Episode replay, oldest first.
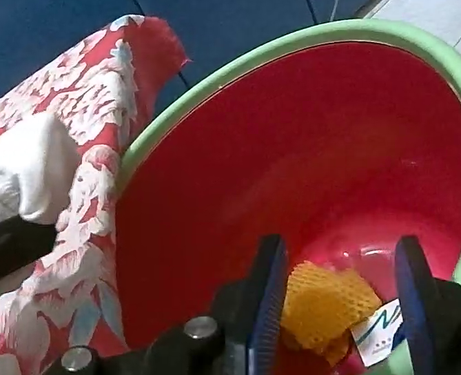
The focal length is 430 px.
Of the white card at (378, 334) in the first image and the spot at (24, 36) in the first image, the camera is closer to the white card at (378, 334) in the first image.
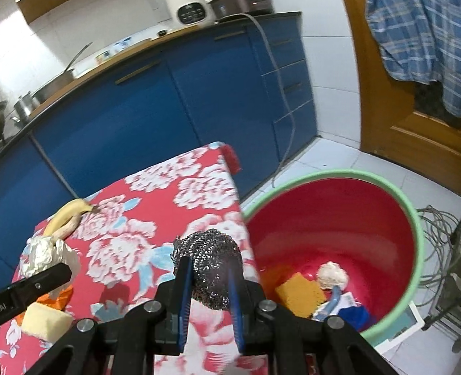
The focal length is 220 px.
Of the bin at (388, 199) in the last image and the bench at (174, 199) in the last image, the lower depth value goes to the bin.
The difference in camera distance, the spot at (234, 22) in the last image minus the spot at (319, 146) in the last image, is -0.561 m.
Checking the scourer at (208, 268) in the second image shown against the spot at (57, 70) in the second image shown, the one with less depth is the scourer at (208, 268) in the second image shown.
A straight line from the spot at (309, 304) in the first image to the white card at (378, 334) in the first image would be 0.070 m long.
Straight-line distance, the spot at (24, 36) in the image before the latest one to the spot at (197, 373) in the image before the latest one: 0.730 m.
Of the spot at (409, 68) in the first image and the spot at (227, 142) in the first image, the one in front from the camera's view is the spot at (409, 68) in the first image.
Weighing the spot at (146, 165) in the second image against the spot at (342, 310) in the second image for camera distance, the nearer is the spot at (342, 310) in the second image.
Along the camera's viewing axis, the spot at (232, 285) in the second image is 0.093 m out.
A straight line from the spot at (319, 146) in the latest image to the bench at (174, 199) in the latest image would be 1.136 m long.
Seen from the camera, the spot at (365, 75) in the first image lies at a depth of 0.258 m.
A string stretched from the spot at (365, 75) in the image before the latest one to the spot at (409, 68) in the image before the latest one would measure 0.043 m.
